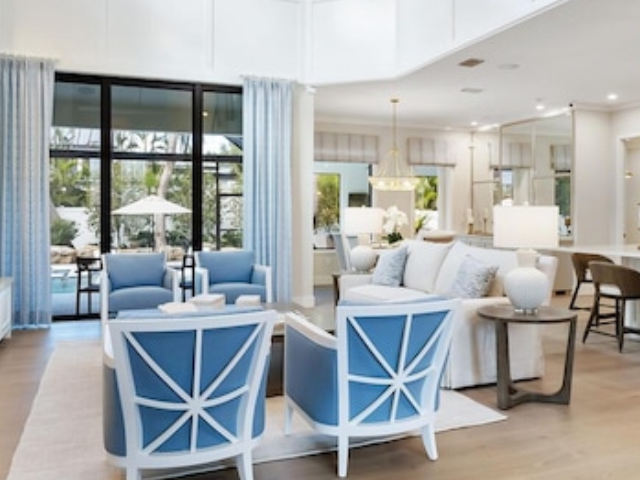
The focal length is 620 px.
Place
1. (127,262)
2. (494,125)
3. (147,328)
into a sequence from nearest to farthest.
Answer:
(147,328) → (127,262) → (494,125)

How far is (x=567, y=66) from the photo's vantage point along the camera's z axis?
248 inches

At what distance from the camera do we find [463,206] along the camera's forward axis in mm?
11081

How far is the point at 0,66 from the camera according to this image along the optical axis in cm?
676

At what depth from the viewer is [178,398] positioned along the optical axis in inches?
102

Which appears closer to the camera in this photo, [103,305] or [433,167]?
[103,305]

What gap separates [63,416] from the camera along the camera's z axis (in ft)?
12.9

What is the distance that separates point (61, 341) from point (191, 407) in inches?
160

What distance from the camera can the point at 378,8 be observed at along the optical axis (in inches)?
286

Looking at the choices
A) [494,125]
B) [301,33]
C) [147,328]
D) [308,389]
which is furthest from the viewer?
[494,125]

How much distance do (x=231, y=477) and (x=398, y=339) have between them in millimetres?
1017

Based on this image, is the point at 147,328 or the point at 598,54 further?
the point at 598,54

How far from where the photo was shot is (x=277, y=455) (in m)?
3.23

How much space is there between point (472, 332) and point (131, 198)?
4771 mm

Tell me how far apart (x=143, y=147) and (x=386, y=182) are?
3.22 metres

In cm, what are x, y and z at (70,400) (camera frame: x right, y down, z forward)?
(-163, 105, 426)

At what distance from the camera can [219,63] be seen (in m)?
7.69

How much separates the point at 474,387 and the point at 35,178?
5200 millimetres

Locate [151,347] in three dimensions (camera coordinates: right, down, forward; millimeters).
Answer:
(-655, 419, 2506)

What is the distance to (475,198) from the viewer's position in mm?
11053

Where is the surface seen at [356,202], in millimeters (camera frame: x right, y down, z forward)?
(693, -696, 11309)

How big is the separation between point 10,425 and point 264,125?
4800 millimetres

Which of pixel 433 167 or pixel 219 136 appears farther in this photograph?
pixel 433 167
